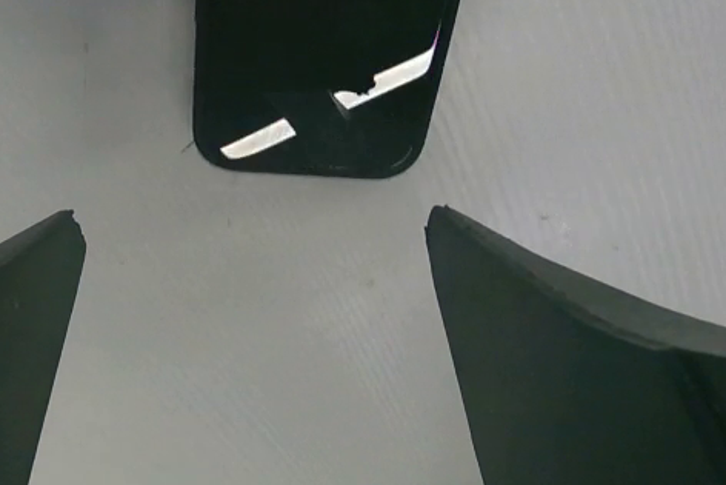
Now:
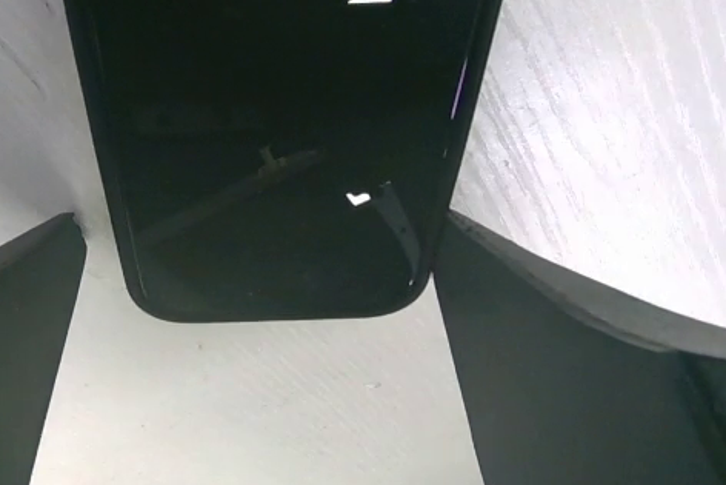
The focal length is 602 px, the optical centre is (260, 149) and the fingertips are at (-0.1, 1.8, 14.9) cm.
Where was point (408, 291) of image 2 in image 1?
[407, 152]
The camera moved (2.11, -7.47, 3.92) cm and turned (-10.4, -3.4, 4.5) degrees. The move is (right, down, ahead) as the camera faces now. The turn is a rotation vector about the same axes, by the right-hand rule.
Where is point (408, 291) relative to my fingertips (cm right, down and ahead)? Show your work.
In image 1: (407, 152)
Lens distortion: small
With the camera's turn undone = (407, 152) rotated by (10.4, 3.4, -4.5) degrees = (444, 27)
Disparity in y = 27 − 291 = -264 px
Pixels from centre = 27 − 149 = -122 px
Depth = (focal length × move down − pixels from centre × move ahead) ÷ disparity = (602 × (-7.47) − (-122) × 3.92) ÷ (-264) = (-4496.94 − (-478.24)) ÷ (-264) = -4018.7 ÷ (-264) = 15.2 cm
Right of the camera = (x − centre x) × depth ÷ focal length = (408 − 260) × 15.2 ÷ 602 = 3.7 cm
Down from the camera = (y − centre y) × depth ÷ focal length = (291 − 149) × 15.2 ÷ 602 = 3.6 cm
From the fingertips = (right, down, depth) − fingertips = (3.7, 3.6, 15.2) − (-0.1, 1.8, 14.9) = (3.8, 1.8, 0.3) cm
Would closing now pinch that exact spot? maybe
